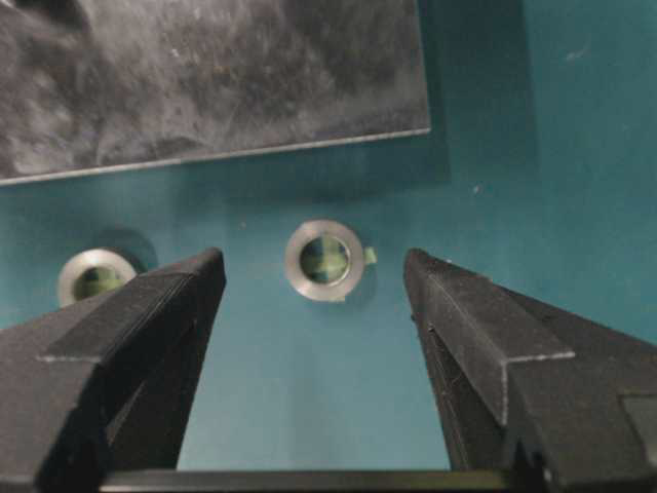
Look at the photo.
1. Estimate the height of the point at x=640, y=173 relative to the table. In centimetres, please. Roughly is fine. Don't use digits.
zero centimetres
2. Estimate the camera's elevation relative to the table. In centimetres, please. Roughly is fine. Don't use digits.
twenty-one centimetres
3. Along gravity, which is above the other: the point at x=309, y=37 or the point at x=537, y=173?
the point at x=309, y=37
